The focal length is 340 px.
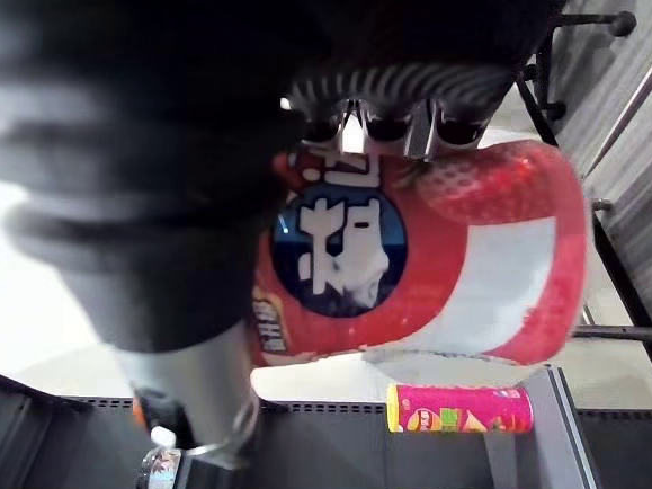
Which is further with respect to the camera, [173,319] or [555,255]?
[555,255]

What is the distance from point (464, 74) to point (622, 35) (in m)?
1.364

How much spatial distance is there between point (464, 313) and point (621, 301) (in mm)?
1106

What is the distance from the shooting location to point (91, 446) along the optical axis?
0.691 m

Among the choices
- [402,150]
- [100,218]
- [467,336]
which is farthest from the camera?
[402,150]

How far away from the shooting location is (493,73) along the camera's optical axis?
0.077 meters

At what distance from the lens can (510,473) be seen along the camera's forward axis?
57.5cm

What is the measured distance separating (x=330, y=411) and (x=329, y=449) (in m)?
0.071

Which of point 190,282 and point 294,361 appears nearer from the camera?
point 190,282

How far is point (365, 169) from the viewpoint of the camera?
0.095 metres

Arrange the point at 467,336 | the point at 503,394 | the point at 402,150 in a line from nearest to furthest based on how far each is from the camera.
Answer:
1. the point at 467,336
2. the point at 402,150
3. the point at 503,394

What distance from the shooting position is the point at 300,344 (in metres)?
0.090

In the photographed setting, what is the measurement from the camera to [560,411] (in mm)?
473

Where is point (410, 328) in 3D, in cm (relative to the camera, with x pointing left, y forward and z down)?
(-2.3, 9.1, 2.3)

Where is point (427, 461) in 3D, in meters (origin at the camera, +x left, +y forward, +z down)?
(-0.201, 0.656, 0.431)

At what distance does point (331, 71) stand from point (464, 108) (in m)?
0.047

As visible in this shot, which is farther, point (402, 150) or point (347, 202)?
point (402, 150)

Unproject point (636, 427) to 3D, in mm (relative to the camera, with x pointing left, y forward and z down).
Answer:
(-628, 667, 370)

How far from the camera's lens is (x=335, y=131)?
120 millimetres

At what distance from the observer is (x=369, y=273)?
86 mm

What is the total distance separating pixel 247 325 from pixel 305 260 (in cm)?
2.2

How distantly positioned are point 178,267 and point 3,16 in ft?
0.116

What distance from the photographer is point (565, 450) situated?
1.467 ft
